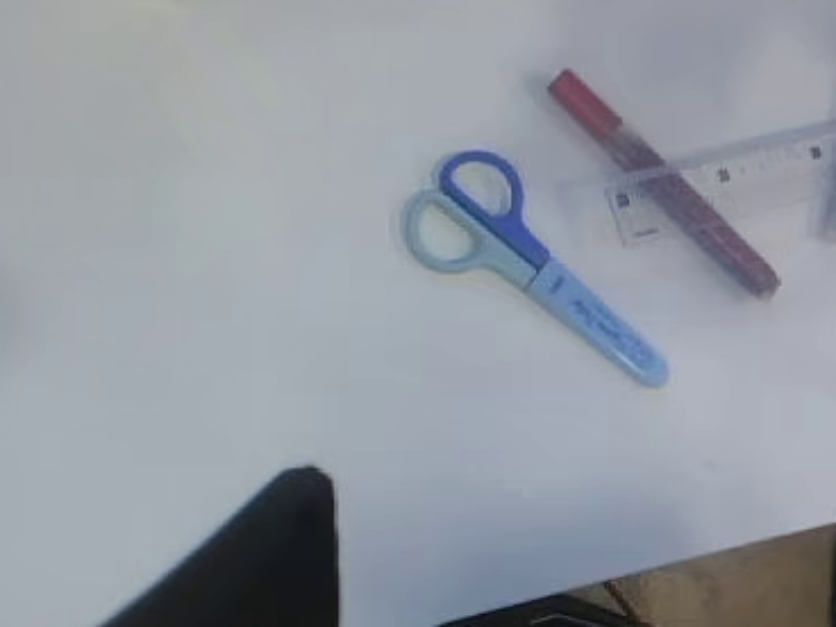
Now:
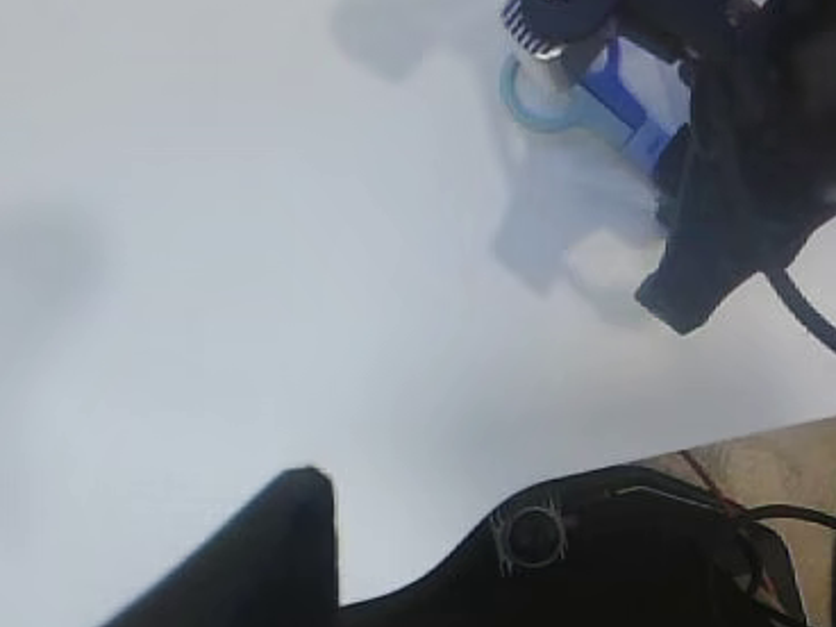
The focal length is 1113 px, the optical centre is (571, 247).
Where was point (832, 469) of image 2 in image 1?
[749, 593]
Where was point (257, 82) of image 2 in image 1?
[164, 229]
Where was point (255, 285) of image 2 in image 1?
[156, 431]
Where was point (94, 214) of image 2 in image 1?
out of view
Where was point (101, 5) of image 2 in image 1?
[7, 156]
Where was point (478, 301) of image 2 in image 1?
[382, 442]
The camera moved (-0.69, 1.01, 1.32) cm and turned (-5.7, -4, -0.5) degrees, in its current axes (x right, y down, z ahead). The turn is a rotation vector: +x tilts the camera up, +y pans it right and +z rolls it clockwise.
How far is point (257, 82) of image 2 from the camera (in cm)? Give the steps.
In image 1: (164, 229)
Lens distortion: small
With the camera's turn undone = (164, 229) rotated by (5.7, 4, 0.5) degrees = (248, 116)
Parallax in y = 116 − 82 = 34 px
Pixels from centre = 116 − 247 = -131 px
Depth = (focal length × move down − pixels from centre × move ahead) ÷ parallax = (1113 × 1.01 − (-131) × 1.32) ÷ 34 = (1124.13 − (-172.92)) ÷ 34 = 1297.05 ÷ 34 = 38.1 cm
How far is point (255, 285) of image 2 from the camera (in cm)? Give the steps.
In image 1: (156, 431)
Lens distortion: small
With the camera's turn undone = (156, 431) rotated by (5.7, 4, 0.5) degrees = (245, 313)
Parallax in y = 313 − 285 = 28 px
Pixels from centre = 313 − 247 = 66 px
Depth = (focal length × move down − pixels from centre × move ahead) ÷ parallax = (1113 × 1.01 − 66 × 1.32) ÷ 28 = (1124.13 − 87.12) ÷ 28 = 1037.01 ÷ 28 = 37.0 cm
